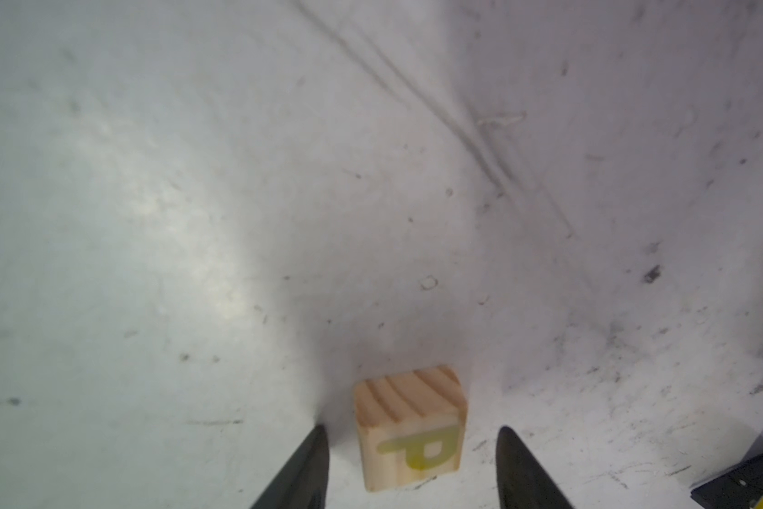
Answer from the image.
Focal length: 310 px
- From this photo, how wide is the block? Answer in mm. Answer in JSON.
- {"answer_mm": 28}
- What depth would a depth sensor at the camera report for the block? Answer in mm. Answer in JSON.
- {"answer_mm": 80}
